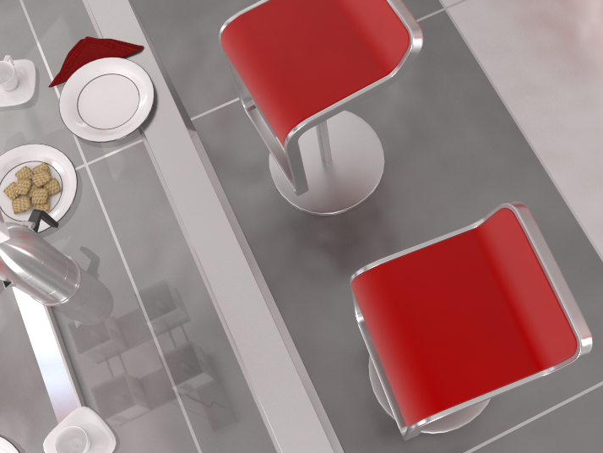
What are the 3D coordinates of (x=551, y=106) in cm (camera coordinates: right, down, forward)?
(92, -44, 272)

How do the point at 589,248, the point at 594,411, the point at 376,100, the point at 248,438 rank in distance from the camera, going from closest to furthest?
the point at 248,438 < the point at 594,411 < the point at 589,248 < the point at 376,100

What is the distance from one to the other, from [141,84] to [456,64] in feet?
4.82

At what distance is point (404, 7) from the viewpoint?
6.34 ft

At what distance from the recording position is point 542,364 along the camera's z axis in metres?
1.69

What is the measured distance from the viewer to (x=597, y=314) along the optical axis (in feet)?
8.02

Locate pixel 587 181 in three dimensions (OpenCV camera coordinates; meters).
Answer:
(1.02, -0.16, 2.61)

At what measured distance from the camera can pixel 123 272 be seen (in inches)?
62.6

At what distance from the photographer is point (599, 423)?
7.64 ft

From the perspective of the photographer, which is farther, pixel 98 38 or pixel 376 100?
pixel 376 100

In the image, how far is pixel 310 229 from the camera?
2646 mm

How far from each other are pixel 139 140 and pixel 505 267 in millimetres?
893

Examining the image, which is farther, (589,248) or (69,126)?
(589,248)

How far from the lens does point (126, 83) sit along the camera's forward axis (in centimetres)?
174

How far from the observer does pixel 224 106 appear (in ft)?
9.34

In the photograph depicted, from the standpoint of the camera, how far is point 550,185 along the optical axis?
2615 millimetres

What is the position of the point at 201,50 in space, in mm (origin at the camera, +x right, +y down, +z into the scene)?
(-385, -682, 2938)

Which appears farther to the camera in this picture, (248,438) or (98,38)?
(98,38)

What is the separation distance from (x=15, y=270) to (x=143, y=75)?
57 cm

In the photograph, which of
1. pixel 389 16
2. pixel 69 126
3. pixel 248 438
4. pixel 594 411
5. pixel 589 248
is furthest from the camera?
pixel 589 248

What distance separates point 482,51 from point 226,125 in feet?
3.31

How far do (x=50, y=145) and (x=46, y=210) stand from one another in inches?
6.2

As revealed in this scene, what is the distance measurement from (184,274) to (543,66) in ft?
5.93
